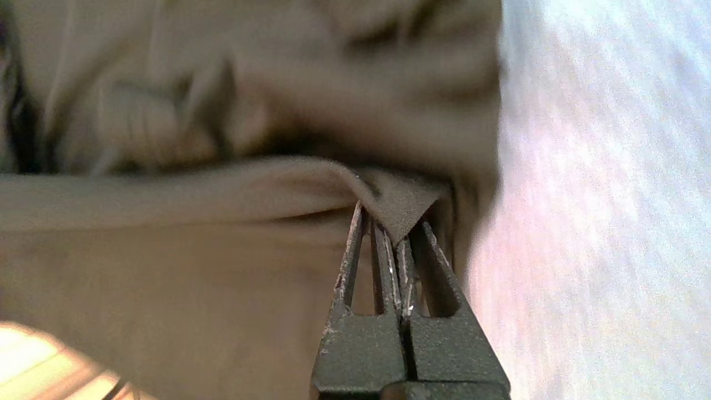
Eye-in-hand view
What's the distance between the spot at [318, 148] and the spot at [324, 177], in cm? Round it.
2 cm
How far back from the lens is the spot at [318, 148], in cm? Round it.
15 cm
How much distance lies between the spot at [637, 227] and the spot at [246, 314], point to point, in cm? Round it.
17 cm
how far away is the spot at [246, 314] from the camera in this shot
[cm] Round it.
18 cm
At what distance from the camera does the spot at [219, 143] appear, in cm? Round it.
17 cm
